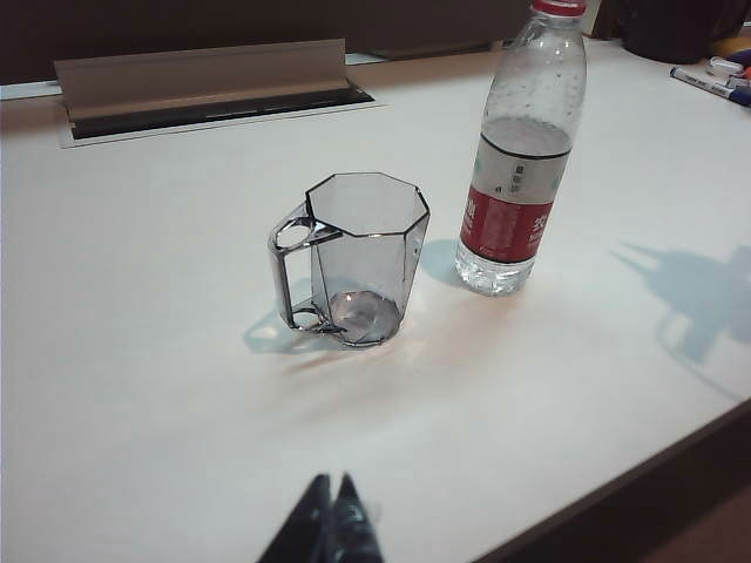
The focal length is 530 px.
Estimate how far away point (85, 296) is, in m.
0.408
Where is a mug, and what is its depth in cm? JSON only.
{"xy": [359, 258], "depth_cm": 33.0}
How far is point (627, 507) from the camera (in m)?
0.331
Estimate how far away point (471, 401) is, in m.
0.359
